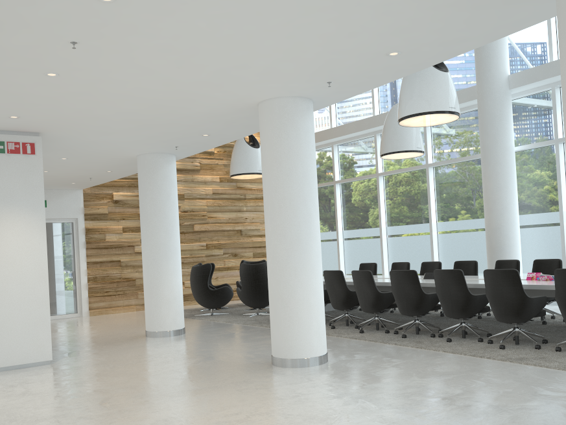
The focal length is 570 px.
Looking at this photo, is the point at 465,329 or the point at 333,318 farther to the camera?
the point at 333,318

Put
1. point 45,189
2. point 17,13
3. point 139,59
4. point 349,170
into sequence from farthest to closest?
point 349,170, point 45,189, point 139,59, point 17,13

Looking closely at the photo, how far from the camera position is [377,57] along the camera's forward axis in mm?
5471

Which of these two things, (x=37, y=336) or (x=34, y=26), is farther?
(x=37, y=336)

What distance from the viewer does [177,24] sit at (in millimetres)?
4443

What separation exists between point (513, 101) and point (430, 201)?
2870mm

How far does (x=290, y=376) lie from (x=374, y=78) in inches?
129

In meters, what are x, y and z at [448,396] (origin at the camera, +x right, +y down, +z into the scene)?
(1.44, 1.59, 4.92)

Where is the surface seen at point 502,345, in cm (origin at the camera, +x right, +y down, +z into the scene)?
(262, 159, 681)

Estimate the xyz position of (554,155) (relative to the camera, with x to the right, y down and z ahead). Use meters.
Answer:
(5.36, -1.12, 11.39)

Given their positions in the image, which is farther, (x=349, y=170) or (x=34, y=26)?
(x=349, y=170)

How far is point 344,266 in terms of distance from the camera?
16.1 metres

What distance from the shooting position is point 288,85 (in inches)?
246

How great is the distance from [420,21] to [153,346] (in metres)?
6.15

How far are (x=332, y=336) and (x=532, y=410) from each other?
14.5ft

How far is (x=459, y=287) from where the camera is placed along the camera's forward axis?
7458 millimetres

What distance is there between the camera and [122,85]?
5896 mm

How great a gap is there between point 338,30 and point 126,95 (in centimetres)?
264

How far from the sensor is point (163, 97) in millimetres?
6428

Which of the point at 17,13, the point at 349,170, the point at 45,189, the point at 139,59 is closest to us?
the point at 17,13

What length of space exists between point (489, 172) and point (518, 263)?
2.62 meters

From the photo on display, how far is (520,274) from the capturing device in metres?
11.4

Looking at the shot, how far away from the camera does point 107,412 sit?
5.01 metres
